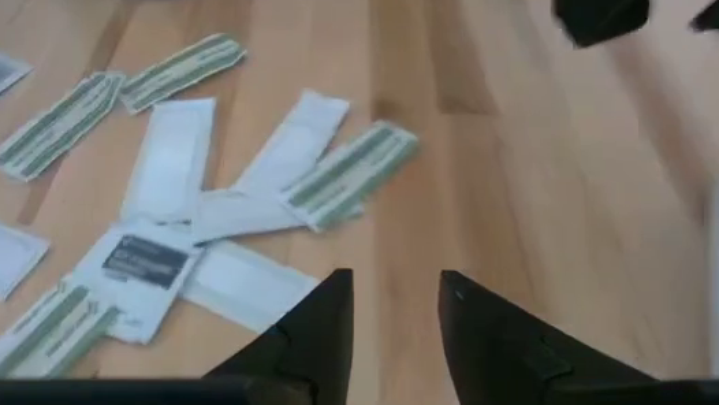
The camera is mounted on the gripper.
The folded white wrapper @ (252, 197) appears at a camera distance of 9.3 inches.
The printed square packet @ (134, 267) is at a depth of 8.3 inches.
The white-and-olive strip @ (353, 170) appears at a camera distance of 9.9 inches.
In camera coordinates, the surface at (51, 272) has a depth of 8.2 inches.
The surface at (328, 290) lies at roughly 3.6 inches from the camera.
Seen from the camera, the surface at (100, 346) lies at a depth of 7.5 inches.
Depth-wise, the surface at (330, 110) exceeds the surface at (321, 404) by 8.4 inches.
